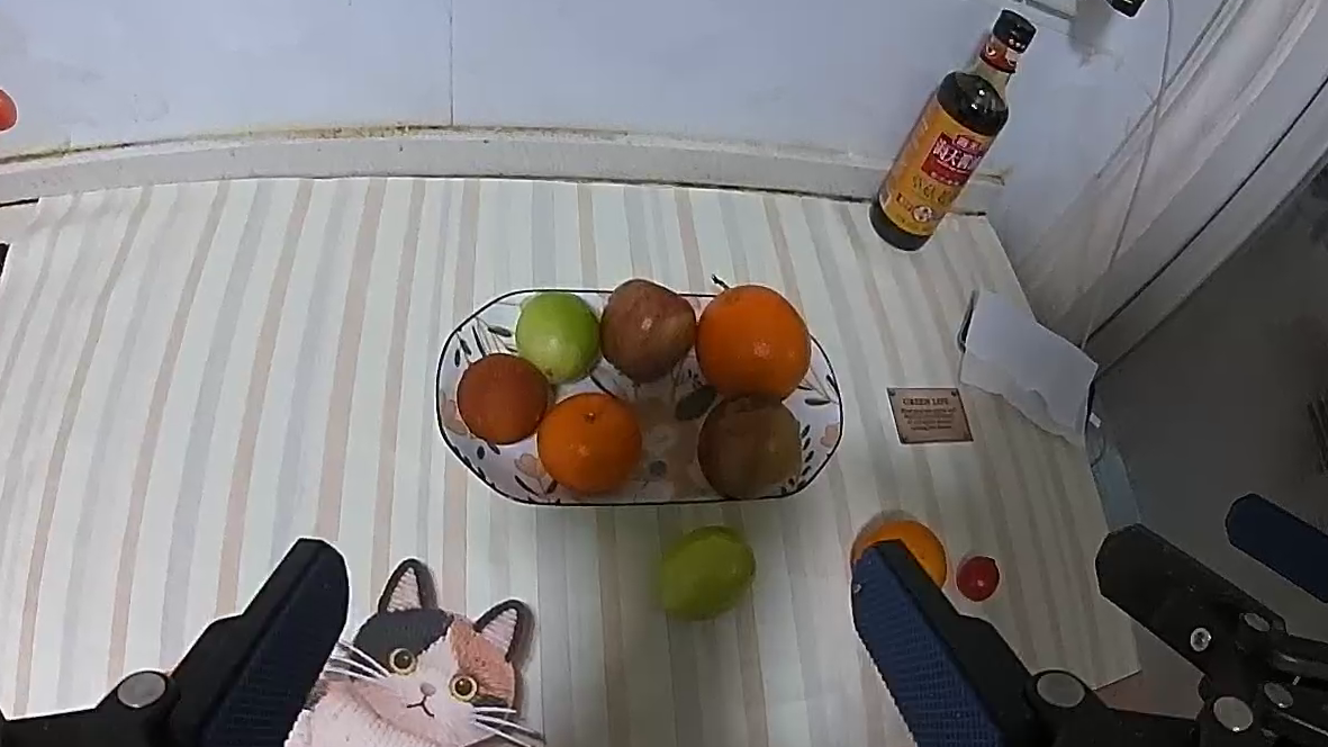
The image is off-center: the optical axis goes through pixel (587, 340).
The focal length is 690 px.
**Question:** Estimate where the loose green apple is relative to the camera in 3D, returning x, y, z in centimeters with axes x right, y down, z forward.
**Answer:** 6.2, 12.2, 36.8

